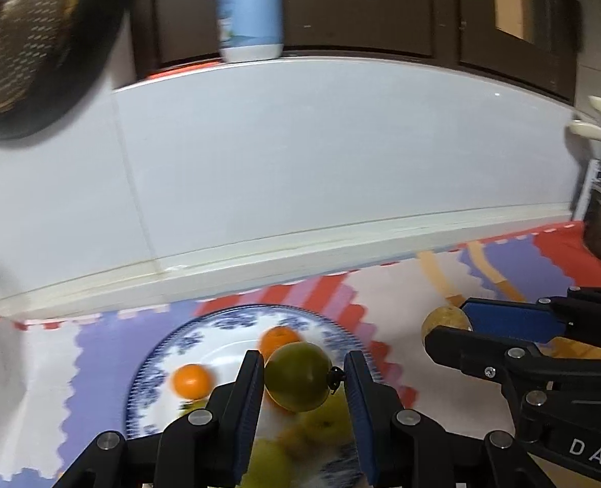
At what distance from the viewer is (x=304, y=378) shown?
0.106m

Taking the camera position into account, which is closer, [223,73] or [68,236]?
[223,73]

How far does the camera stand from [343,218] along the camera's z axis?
35.5cm

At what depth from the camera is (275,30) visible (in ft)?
0.826

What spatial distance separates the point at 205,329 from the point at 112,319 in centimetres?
11.9

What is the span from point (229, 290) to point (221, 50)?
0.846 ft

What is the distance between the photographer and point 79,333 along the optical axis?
0.932 feet

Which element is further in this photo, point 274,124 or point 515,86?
point 515,86

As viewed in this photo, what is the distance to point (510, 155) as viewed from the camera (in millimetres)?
366

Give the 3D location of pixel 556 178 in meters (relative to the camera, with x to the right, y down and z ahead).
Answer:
(0.454, -0.133, 0.411)

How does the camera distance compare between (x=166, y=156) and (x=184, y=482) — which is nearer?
(x=184, y=482)

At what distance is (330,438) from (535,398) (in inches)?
5.87

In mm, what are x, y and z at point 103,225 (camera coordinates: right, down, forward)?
(-207, -25, 283)

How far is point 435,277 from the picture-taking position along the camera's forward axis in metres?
0.360

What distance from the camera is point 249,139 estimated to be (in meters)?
0.285

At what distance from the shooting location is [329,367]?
113 millimetres

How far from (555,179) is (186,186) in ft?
1.901
